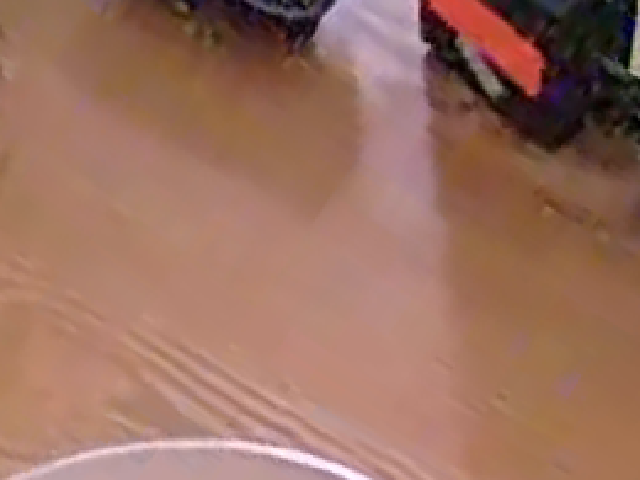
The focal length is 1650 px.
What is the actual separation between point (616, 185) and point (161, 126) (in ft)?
0.585

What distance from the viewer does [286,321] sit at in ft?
1.964

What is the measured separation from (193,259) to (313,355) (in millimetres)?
61

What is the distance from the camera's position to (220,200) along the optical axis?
2.081ft

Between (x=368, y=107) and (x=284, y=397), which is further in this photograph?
(x=368, y=107)

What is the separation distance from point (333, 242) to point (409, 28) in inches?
4.10

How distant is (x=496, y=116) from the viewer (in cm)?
63.5

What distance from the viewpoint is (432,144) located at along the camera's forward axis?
2.133 feet

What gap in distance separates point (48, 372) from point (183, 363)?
0.149ft

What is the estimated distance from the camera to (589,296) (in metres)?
0.604

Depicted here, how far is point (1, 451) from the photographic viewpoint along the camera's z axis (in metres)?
0.561

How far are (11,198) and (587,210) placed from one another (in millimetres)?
214

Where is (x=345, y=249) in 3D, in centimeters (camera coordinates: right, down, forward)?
(1.0, 0.4, 62.4)

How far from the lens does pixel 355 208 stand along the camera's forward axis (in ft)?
2.080

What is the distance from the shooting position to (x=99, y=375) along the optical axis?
581 millimetres

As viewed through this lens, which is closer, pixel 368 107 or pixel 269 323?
pixel 269 323

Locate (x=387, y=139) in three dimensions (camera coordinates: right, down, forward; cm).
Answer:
(2.7, -3.9, 65.2)

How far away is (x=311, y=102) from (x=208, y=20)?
0.054m

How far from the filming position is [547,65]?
614 mm

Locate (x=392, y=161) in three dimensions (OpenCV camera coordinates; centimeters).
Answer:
(2.8, -3.1, 64.5)
